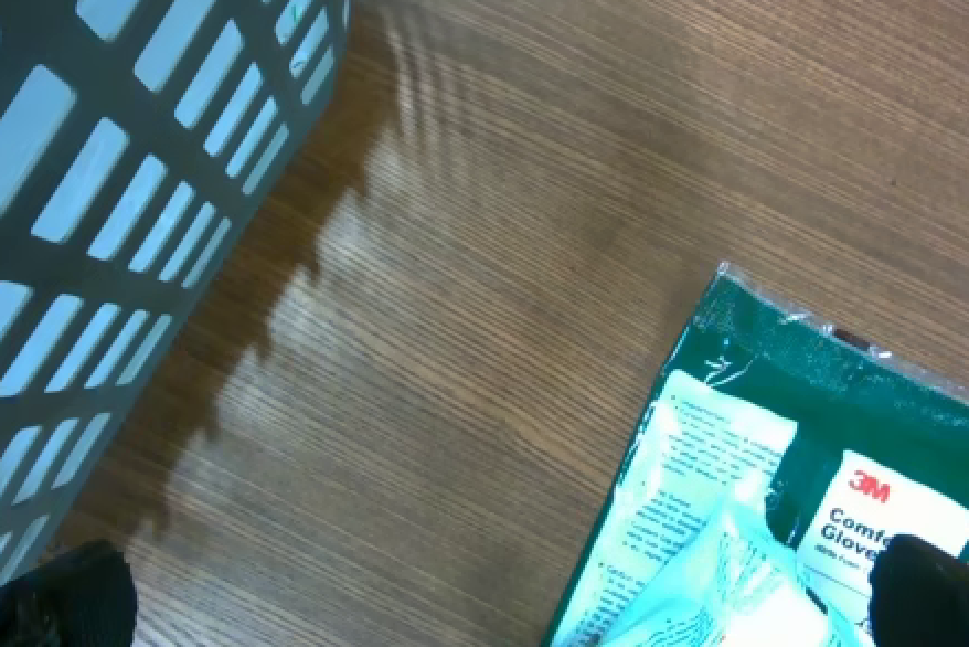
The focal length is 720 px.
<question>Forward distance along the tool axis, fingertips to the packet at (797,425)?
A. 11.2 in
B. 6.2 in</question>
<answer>B.</answer>
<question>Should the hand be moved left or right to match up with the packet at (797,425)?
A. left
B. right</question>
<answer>B.</answer>
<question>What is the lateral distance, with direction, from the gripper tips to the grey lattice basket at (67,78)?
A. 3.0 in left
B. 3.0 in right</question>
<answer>A.</answer>
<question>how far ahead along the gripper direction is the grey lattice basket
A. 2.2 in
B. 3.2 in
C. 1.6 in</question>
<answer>A.</answer>
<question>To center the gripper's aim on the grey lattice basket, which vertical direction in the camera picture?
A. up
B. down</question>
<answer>A.</answer>
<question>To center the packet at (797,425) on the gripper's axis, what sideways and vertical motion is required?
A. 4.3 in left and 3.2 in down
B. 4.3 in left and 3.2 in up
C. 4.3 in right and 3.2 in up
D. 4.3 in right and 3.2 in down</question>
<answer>D.</answer>
